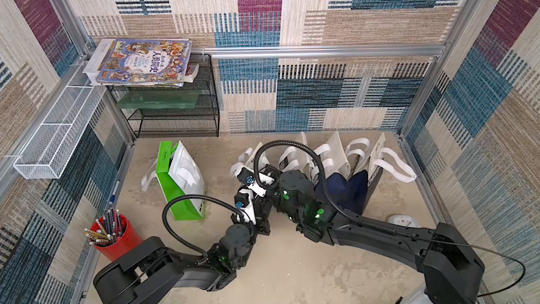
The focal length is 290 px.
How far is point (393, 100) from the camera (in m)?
1.158
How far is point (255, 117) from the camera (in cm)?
121.6
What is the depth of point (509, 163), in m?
0.751
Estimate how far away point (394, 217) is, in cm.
95.9
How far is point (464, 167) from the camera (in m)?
0.924
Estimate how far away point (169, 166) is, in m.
0.780
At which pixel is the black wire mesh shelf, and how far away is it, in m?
(192, 108), 0.963 m
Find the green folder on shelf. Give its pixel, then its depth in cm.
(147, 99), 100.0 cm
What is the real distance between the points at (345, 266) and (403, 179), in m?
0.313
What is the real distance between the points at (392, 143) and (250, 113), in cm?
61.6
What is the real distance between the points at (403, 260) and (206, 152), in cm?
85.9
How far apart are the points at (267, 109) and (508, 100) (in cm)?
75.5
